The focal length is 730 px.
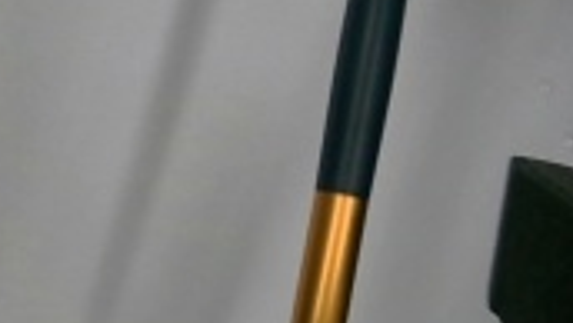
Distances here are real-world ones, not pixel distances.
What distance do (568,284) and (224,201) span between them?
112mm

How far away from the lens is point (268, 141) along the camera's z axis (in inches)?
7.44

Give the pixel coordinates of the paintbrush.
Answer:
(368,51)

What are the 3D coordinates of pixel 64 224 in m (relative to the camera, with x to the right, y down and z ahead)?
(-0.061, 0.017, 0.190)

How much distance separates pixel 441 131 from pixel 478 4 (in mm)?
32

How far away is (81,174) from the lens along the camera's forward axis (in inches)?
7.40

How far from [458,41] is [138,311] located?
0.109 m

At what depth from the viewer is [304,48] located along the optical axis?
18.5 centimetres

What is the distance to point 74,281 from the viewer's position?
0.637ft

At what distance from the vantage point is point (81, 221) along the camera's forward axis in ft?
0.625

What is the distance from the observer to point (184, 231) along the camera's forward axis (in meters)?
0.193

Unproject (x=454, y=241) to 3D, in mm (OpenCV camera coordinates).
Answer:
(43, 21, 198)

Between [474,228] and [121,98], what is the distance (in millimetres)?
98

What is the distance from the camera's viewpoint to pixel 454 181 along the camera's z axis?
0.194 meters

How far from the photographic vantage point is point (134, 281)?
0.195m
